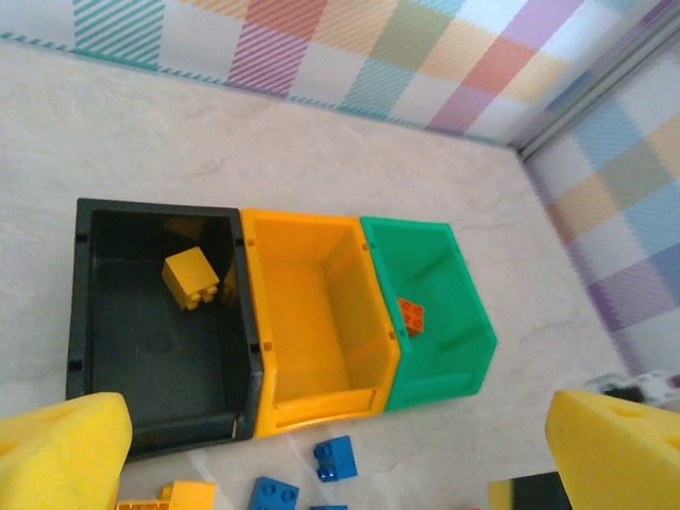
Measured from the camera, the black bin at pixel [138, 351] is 13 in away.
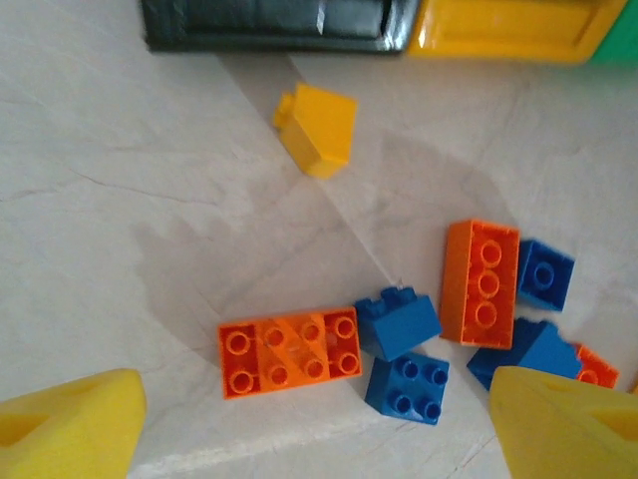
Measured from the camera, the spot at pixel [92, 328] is 7 in away.
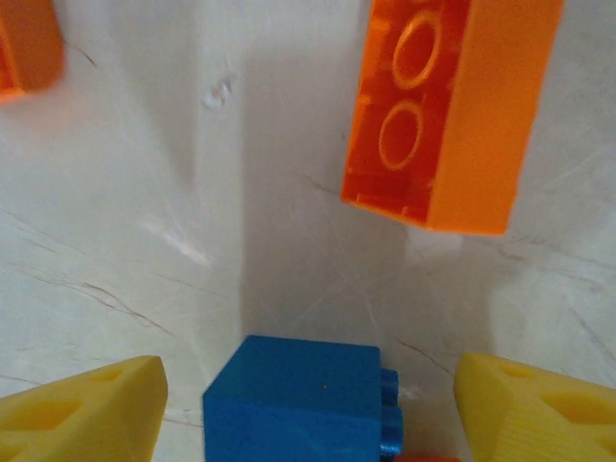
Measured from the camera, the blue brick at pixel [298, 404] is 3 in away.
